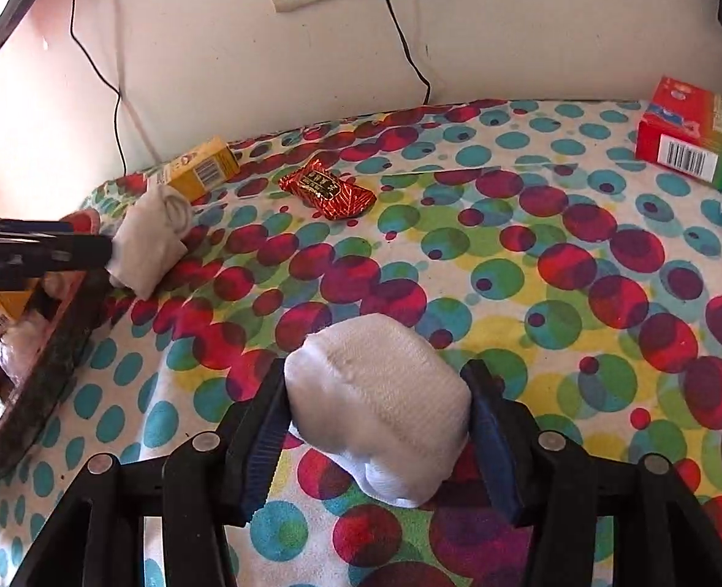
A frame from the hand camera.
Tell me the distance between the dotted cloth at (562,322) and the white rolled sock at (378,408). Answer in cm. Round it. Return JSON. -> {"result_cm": 9}
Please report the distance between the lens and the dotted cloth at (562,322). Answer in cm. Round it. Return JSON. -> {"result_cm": 14}
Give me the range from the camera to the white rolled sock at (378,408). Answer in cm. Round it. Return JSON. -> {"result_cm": 10}
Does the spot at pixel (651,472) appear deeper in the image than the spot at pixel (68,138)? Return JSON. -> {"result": false}
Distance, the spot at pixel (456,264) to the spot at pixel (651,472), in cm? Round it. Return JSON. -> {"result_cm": 13}
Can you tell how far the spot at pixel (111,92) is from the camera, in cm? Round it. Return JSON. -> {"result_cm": 36}
